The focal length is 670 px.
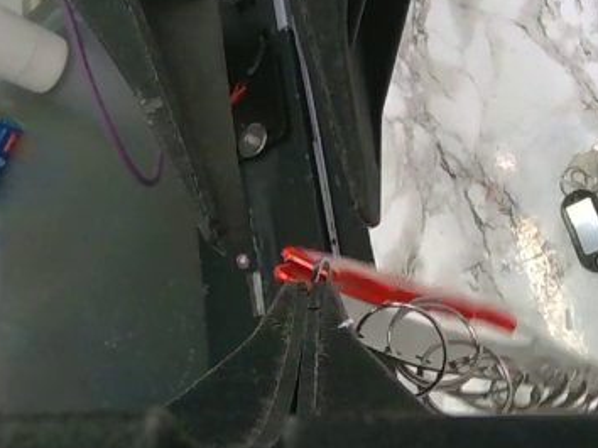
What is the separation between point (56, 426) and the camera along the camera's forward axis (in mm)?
35

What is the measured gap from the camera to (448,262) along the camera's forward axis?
412 mm

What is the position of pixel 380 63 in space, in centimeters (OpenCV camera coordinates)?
(2.0, -3.9, 15.9)

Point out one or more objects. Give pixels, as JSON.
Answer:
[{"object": "red strip", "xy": [389, 291]}]

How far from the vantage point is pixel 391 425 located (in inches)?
1.33

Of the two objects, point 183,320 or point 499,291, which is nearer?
point 499,291

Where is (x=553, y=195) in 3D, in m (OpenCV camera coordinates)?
(0.149, -0.017, 0.378)

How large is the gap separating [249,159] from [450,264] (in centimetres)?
21.5

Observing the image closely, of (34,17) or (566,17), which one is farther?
(34,17)

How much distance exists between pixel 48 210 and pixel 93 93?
0.462 feet

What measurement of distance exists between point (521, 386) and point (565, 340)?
0.113 ft

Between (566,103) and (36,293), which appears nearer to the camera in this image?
(566,103)

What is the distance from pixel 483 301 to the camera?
0.389 meters

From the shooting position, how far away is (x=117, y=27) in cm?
13.0

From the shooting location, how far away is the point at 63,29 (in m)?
0.857

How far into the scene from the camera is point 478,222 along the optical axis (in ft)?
1.331

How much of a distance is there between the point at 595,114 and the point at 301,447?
15.27 inches

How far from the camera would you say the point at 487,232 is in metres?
0.400
